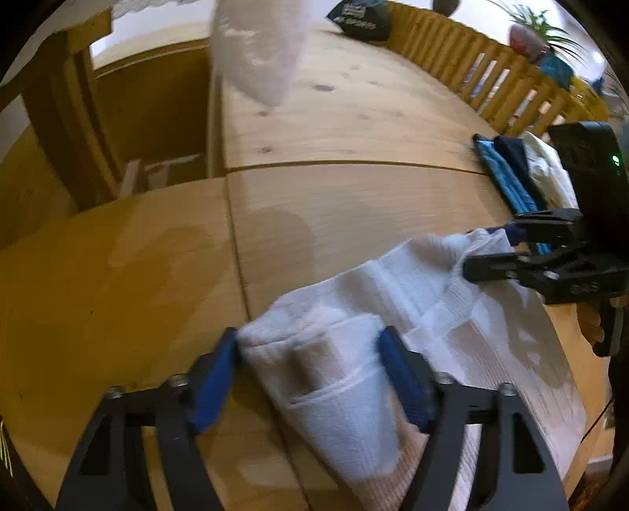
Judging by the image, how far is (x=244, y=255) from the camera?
0.145 metres

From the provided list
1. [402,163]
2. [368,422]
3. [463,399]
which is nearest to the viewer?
[463,399]

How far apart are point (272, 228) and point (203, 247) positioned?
0.046 metres

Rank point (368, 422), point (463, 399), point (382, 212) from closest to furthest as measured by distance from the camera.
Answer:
point (463, 399) < point (368, 422) < point (382, 212)

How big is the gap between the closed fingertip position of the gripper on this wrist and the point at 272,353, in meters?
0.033

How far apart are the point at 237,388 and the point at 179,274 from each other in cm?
7.4

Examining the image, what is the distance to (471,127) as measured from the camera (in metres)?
0.369

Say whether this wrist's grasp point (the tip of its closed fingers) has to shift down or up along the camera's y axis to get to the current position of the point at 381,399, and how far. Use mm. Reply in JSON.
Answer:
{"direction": "down", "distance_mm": 28}

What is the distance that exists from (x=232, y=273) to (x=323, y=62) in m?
0.458

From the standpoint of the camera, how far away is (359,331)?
0.357 feet

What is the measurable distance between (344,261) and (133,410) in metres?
0.141

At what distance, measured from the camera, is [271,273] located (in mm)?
143

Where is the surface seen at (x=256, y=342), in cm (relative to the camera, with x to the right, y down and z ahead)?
(-2.5, 3.5, 10.5)

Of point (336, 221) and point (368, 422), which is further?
point (336, 221)

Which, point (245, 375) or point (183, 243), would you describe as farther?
point (183, 243)

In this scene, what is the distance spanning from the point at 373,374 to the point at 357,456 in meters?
0.042

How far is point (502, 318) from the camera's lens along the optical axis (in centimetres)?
13.8

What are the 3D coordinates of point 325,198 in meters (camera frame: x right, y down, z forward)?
(0.011, -0.051, 0.177)

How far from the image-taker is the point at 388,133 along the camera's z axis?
0.245 meters

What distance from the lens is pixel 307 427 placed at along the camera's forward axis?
0.090 m

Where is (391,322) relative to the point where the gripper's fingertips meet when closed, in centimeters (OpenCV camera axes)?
(4.8, -0.2, 0.4)

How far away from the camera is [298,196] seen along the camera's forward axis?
173 millimetres

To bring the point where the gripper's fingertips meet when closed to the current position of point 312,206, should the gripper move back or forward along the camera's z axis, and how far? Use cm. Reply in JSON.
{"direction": "forward", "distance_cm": 4.0}

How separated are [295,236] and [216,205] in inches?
2.38

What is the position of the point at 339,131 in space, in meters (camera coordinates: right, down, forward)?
(0.029, -0.141, 0.223)

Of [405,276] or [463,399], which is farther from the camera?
[405,276]

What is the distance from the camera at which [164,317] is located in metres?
0.118
